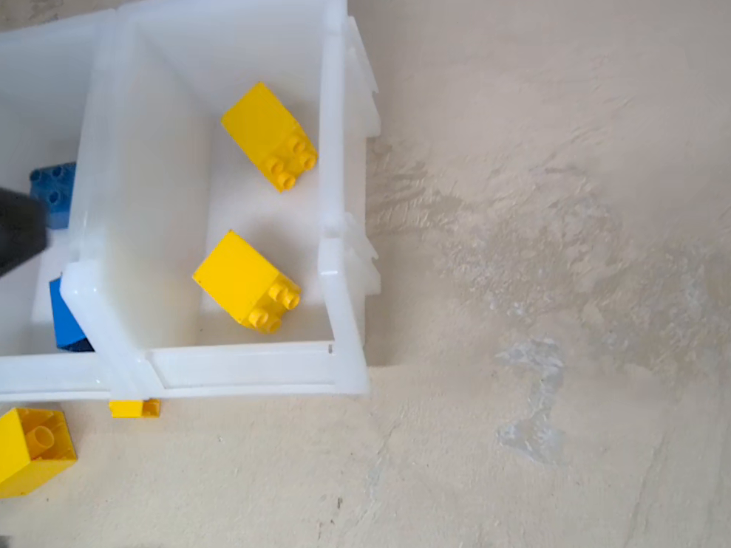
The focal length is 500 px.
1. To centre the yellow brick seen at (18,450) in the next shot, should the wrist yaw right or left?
Left
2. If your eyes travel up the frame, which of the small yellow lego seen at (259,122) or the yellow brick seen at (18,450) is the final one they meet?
The small yellow lego
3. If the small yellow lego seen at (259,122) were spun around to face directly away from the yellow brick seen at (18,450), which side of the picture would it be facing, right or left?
Right
